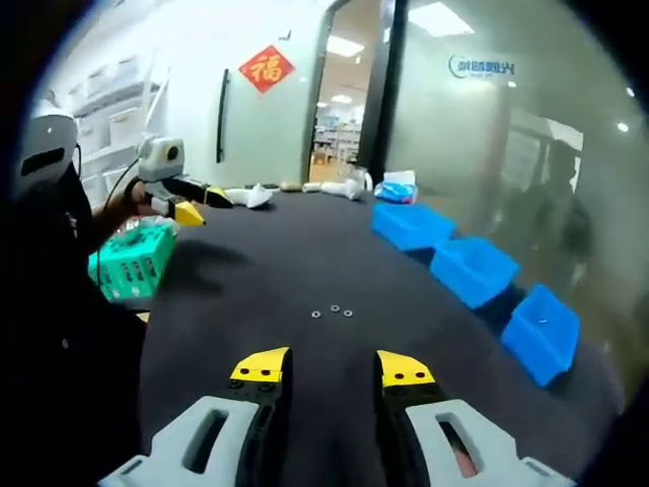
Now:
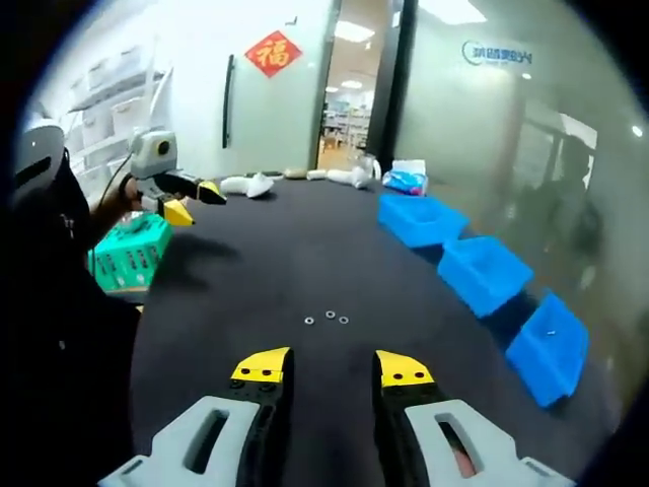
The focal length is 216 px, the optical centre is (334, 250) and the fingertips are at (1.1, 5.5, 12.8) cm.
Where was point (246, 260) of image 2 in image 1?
[251, 265]
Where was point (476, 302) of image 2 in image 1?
[468, 296]
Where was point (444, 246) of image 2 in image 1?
[435, 247]
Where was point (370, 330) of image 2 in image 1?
[369, 328]
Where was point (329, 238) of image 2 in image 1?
[328, 244]
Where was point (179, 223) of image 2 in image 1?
[191, 223]
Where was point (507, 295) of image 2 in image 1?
[497, 289]
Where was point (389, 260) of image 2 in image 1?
[385, 264]
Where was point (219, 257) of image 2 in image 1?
[224, 262]
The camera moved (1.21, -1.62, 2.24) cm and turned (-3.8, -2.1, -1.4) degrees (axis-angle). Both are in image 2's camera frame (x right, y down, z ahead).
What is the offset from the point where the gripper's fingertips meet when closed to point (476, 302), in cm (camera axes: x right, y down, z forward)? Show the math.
Same point in image 1: (468, 296)
Lens distortion: large, but it has little effect on this depth
With the camera's turn undone = (468, 296) rotated by (3.8, 2.1, 1.4) degrees = (476, 285)
Parallax in y = 285 − 302 = -17 px
Pixels from centre = 285 − 250 = 35 px
Depth = (focal length × move down − pixels from centre × move ahead) / parallax = (216 × (-1.62) − 35 × 2.24) / (-17) = (-349.92 − 78.4) / (-17) = -428.32 / (-17) = 25.2 cm
Right of the camera ≈ 20.1 cm
Down from the camera ≈ 7.5 cm
Offset = (right, down, depth) − fingertips = (20.1, 7.5, 25.2) − (1.1, 5.5, 12.8) = (19.0, 2.0, 12.4) cm
Would the fingertips close on that exact spot? no
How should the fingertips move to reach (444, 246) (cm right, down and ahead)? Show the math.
Same point in image 1: (435, 247)
Lens distortion: too large to triangulate
Depth by eye ≈ 29.0 cm
Right of the camera ≈ 16.3 cm
Down from the camera ≈ -0.6 cm
Offset = (right, down, depth) − fingertips = (16.3, -0.6, 29.0) − (1.1, 5.5, 12.8) = (15.2, -6.1, 16.2) cm
Would the fingertips close on that exact spot? no
